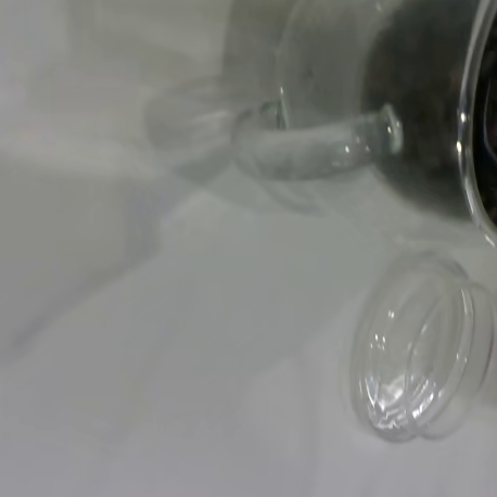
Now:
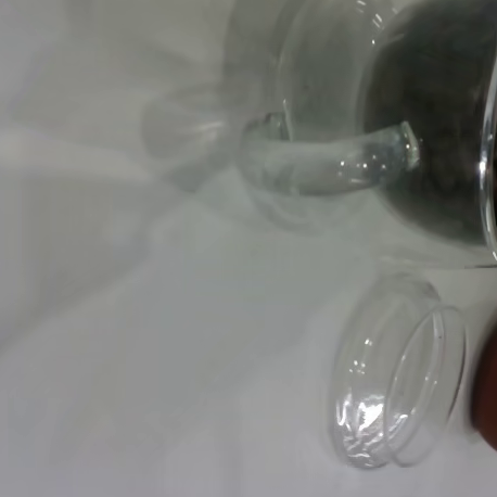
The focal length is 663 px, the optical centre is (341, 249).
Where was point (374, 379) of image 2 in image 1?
[398, 355]
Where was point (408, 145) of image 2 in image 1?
[389, 128]
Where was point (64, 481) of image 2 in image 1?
[90, 448]
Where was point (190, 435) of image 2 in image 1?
[210, 408]
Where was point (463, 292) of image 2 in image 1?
[492, 269]
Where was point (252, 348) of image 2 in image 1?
[268, 326]
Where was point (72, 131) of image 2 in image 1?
[78, 129]
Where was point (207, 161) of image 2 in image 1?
[212, 150]
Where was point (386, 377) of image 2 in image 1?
[411, 353]
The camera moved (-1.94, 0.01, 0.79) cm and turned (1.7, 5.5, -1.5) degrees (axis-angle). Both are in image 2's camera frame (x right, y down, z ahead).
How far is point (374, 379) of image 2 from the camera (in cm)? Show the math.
In image 1: (398, 355)
Lens distortion: small
Without the rotation = (398, 355) rotated by (-1.7, -5.5, 1.5) degrees = (331, 376)
Disparity in x = 331 - 374 = -43 px
Pixels from centre = 331 - 341 = -10 px
Depth = (focal length * move right - pixels from centre * move ahead) / disparity = (663 * (-1.94) - (-10) * 0.79) / (-43) = (-1286.22 - (-7.9)) / (-43) = -1278.32 / (-43) = 29.7 cm
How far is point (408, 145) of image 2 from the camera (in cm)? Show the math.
In image 1: (389, 128)
Lens distortion: small
Without the rotation = (389, 128) rotated by (-1.7, -5.5, 1.5) degrees = (328, 149)
Disparity in x = 328 - 408 = -80 px
Pixels from centre = 328 - 341 = -13 px
Depth = (focal length * move right - pixels from centre * move ahead) / disparity = (663 * (-1.94) - (-13) * 0.79) / (-80) = (-1286.22 - (-10.27)) / (-80) = -1275.95 / (-80) = 15.9 cm
